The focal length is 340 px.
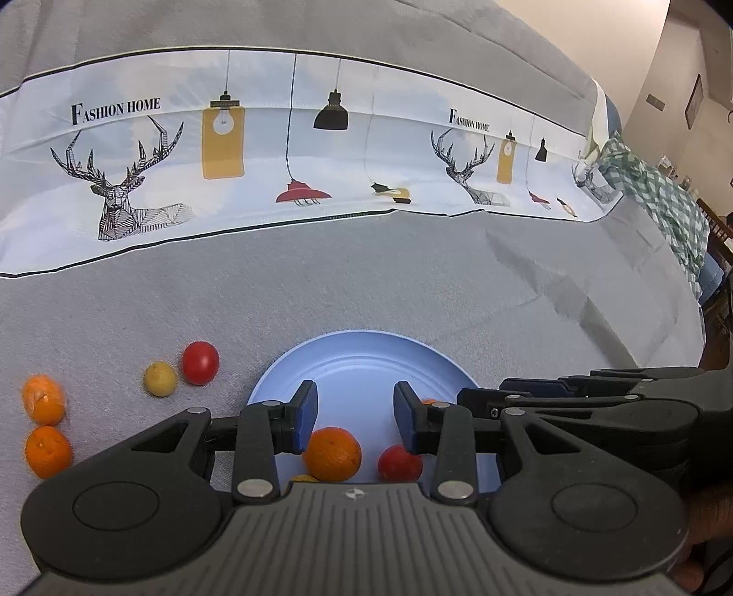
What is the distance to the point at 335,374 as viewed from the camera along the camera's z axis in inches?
10.66

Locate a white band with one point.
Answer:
[293, 151]

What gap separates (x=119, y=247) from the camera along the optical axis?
0.991 ft

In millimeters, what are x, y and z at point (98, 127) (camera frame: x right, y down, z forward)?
(-337, -232, 299)

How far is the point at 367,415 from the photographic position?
0.256 meters

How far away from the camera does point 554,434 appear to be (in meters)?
0.077

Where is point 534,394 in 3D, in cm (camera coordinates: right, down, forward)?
(11.1, 5.5, 19.0)

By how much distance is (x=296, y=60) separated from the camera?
0.391 meters

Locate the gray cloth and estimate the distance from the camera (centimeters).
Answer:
(366,274), 37.6 centimeters

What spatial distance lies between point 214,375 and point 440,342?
0.217 meters

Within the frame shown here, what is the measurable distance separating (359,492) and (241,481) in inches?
0.97

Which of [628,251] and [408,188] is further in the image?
[628,251]

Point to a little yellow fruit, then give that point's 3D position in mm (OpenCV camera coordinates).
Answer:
(160, 378), at (-144, 52, 216)

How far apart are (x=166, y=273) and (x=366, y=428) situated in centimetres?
23.9

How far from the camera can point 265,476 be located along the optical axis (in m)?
0.065

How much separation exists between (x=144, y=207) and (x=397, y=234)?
0.335 m

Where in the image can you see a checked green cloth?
(660, 193)

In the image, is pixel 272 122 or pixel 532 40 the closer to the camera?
pixel 272 122

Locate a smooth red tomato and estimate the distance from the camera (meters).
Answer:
[200,361], 0.235 meters

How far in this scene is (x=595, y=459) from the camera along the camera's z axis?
6.0 centimetres

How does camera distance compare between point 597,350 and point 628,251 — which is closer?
point 597,350

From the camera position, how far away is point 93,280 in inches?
10.46
